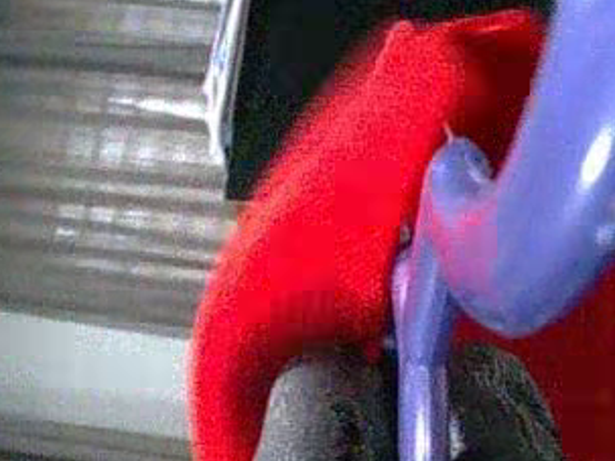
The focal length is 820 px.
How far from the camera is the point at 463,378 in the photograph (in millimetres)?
76

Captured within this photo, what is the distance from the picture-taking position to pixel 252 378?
9.7 cm

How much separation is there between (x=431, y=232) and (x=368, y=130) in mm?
35

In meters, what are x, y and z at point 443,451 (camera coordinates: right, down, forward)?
(0.011, 0.018, 0.067)

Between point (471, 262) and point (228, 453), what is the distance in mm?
53

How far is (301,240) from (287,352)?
0.044ft

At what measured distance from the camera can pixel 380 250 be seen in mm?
90

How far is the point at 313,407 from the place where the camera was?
0.073 metres

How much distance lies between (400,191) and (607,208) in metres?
0.044

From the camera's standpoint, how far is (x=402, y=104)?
0.305 feet

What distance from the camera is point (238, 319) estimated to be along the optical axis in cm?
9.5

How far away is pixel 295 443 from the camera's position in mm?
68

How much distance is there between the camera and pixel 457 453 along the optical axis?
2.69 inches

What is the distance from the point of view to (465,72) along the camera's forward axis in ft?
0.343

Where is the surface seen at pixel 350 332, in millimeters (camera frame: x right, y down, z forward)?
(5, 12, 92)

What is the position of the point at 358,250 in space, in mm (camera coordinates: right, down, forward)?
(5, 2, 91)
